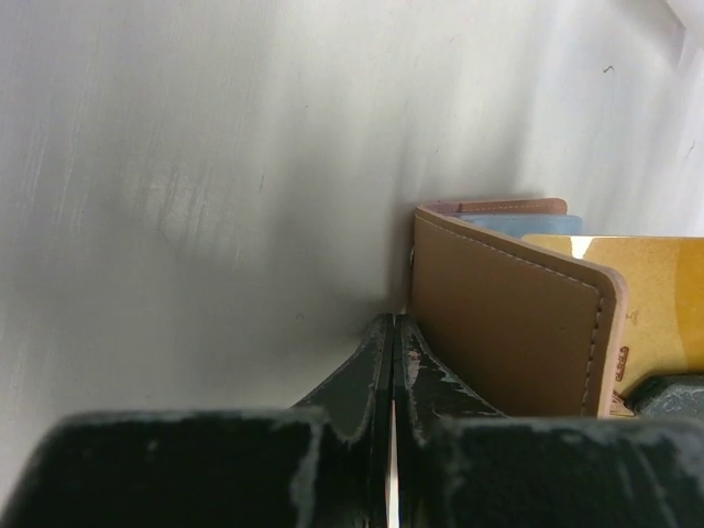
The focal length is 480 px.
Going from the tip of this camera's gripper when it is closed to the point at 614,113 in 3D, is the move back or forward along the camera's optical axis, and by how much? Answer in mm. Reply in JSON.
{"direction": "forward", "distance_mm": 67}

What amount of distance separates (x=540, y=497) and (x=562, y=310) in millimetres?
59

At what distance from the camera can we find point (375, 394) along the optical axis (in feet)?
0.277

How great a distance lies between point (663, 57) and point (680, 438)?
279 mm

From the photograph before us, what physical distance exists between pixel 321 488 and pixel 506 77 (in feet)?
0.530

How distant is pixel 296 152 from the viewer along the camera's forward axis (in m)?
0.120

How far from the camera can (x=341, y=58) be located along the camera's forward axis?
12.2 centimetres

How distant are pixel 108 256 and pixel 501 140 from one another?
13.0 centimetres

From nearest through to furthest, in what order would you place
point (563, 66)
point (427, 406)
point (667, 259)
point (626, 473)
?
point (626, 473)
point (427, 406)
point (667, 259)
point (563, 66)

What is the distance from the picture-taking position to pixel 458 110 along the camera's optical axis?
15.1 cm

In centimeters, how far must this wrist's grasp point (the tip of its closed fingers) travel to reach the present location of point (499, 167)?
7.2

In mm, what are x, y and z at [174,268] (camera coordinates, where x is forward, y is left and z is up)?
(108, 39, -1)

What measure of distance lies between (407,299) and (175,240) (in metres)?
0.076

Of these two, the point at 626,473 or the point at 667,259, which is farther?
the point at 667,259

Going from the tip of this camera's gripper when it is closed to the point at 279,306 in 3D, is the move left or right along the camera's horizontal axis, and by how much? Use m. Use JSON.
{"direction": "left", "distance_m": 0.032}

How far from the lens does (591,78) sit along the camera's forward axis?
0.196 meters

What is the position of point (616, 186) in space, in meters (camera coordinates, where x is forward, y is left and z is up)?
(0.233, -0.137, 0.040)

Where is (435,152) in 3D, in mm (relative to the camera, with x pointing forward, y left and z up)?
(149, -27, 35)

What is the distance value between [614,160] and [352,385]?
20.3 cm

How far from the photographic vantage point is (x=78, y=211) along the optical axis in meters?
0.095

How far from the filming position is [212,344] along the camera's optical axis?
0.118 meters

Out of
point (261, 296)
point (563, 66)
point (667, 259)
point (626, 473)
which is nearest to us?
point (626, 473)

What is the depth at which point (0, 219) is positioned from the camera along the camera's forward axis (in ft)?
0.291

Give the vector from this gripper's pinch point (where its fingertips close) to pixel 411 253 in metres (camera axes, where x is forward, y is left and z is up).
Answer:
(0.003, -0.006, 0.022)

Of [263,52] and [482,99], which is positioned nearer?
[263,52]

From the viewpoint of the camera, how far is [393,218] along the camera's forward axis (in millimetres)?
144

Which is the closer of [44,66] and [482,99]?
[44,66]
